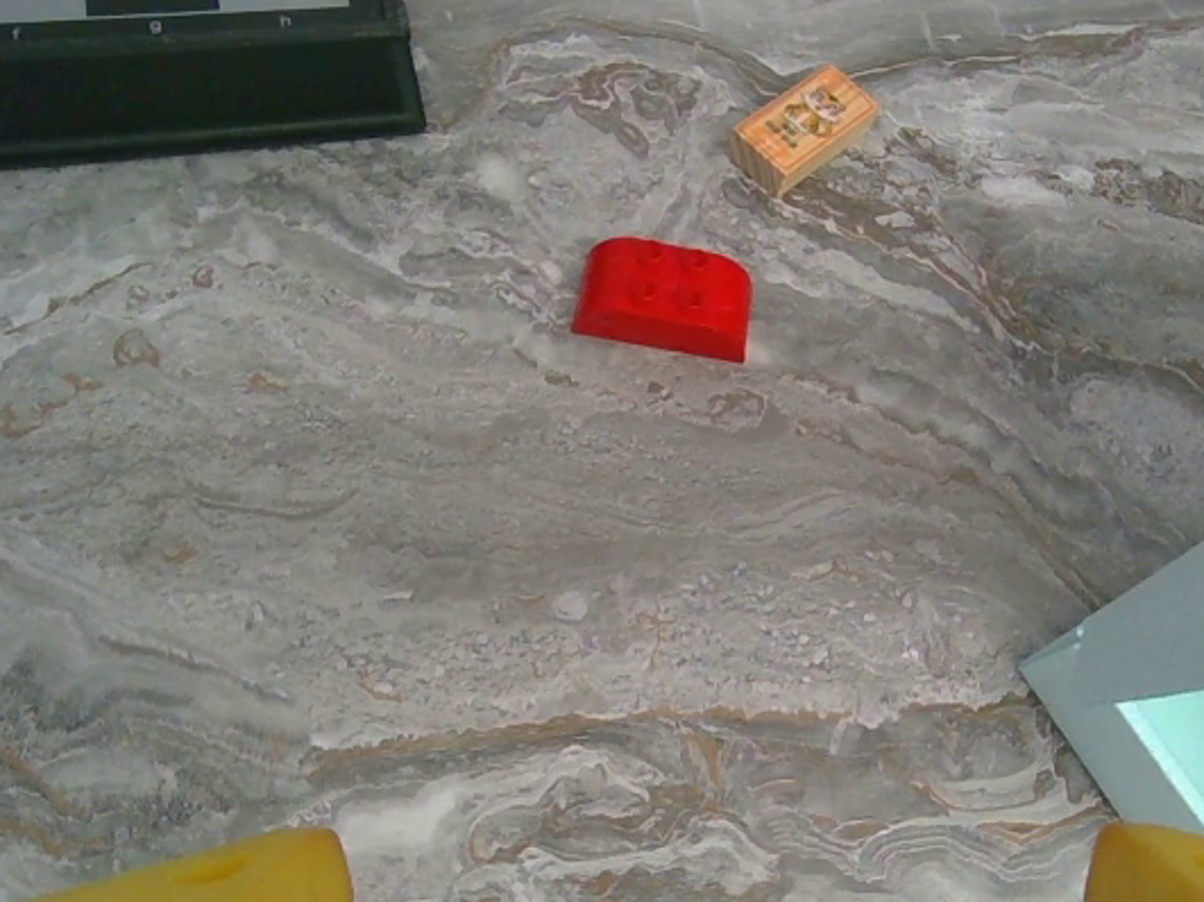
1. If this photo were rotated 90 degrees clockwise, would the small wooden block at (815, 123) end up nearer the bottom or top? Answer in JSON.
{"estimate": "bottom"}
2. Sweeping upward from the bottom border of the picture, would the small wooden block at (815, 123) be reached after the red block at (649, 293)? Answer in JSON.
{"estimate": "yes"}
